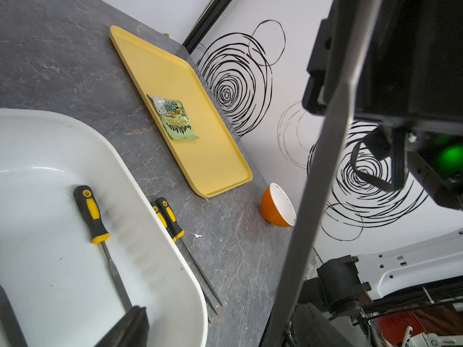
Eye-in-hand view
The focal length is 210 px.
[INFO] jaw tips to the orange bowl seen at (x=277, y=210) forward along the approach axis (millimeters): 385
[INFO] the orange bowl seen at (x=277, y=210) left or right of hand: right
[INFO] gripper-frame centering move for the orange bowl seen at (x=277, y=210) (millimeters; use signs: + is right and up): (138, -182)
